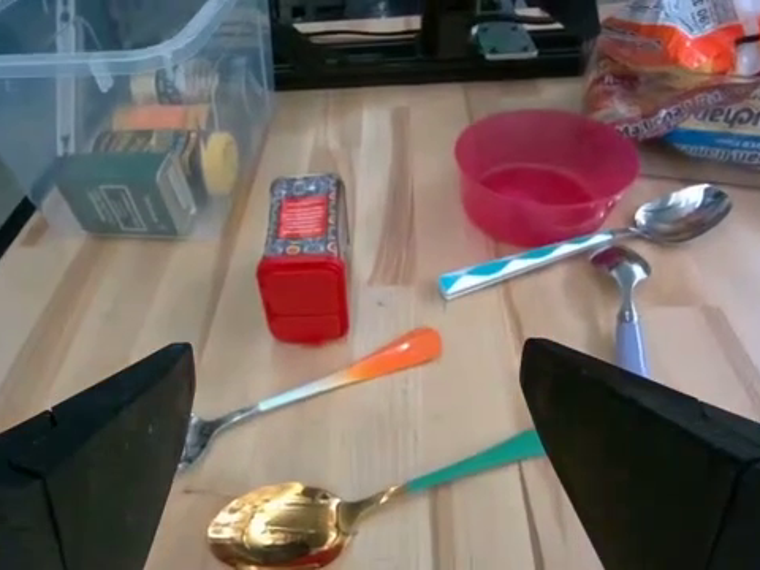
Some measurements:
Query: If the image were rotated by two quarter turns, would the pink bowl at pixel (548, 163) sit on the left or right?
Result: left
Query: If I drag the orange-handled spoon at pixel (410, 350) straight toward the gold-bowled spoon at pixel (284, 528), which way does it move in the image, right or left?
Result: left
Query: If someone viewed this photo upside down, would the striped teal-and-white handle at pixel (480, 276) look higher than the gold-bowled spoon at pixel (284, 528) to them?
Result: no
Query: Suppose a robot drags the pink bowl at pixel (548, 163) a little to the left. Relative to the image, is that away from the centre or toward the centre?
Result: toward the centre
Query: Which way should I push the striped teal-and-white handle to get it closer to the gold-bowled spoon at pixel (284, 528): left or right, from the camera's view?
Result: left
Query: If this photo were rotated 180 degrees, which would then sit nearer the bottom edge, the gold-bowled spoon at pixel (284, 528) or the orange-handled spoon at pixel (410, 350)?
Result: the orange-handled spoon
